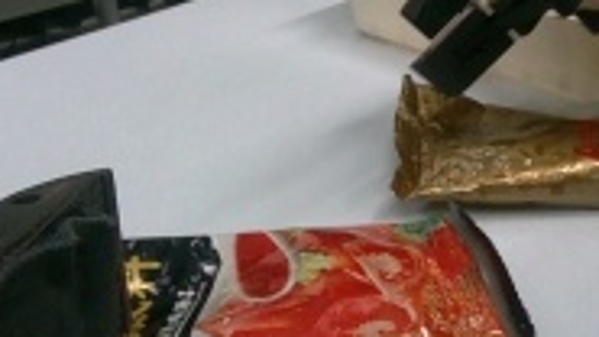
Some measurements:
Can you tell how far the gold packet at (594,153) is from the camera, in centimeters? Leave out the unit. 29.8
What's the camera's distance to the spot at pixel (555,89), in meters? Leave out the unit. 0.407
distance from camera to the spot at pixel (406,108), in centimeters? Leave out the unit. 34.5
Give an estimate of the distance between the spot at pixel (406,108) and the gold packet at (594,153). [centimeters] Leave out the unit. 9.4
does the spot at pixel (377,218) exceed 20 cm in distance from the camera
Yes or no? Yes
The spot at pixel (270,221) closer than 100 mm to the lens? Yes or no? No
